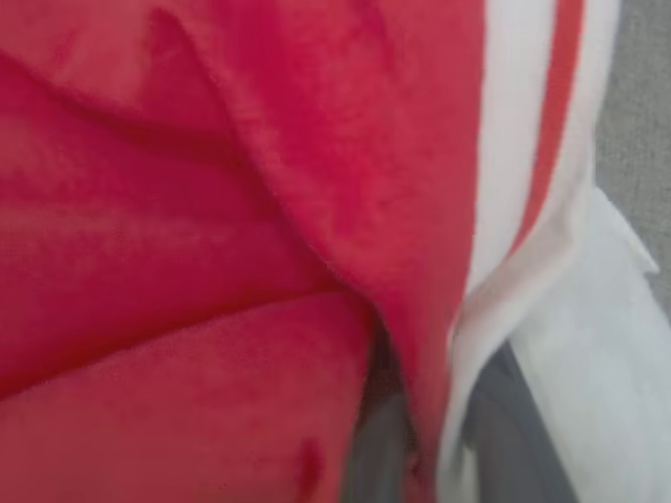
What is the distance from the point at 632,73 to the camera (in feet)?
0.452

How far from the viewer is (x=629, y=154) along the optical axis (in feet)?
0.423

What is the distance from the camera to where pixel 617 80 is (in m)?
0.135

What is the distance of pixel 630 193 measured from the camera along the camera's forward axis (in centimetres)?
12.5
